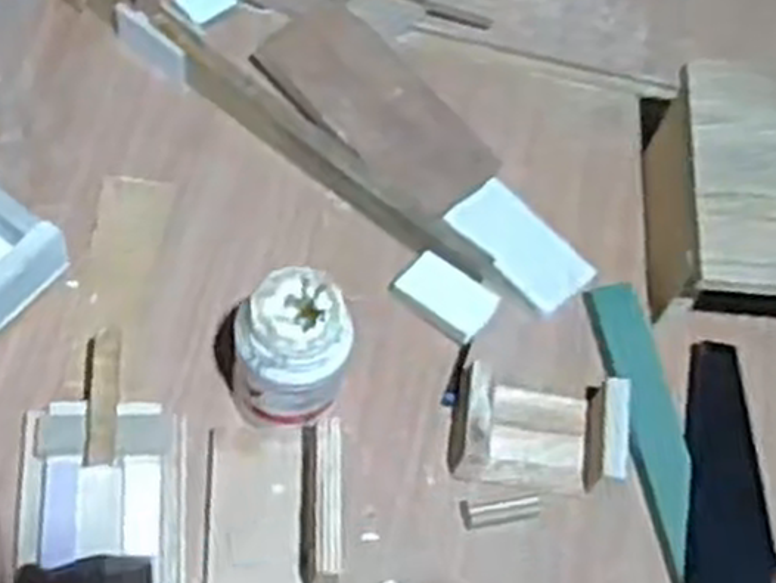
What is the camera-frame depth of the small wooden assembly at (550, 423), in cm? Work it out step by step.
Edge pixels: (449, 427), (630, 427)
Actual span parallel to the image plane ≈ 13.1 cm
Apparent span = 630 - 449 = 181 px
Focal length ≈ 1140 px
Distance = focal length * actual span / apparent span = 1140 * 13.1 / 181 = 82.5 cm
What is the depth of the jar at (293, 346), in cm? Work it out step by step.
Edge pixels: (292, 266), (292, 426)
Actual span parallel to the image plane ≈ 11.0 cm
Apparent span = 426 - 266 = 160 px
Distance = focal length * actual span / apparent span = 1140 * 11.0 / 160 = 78.4 cm
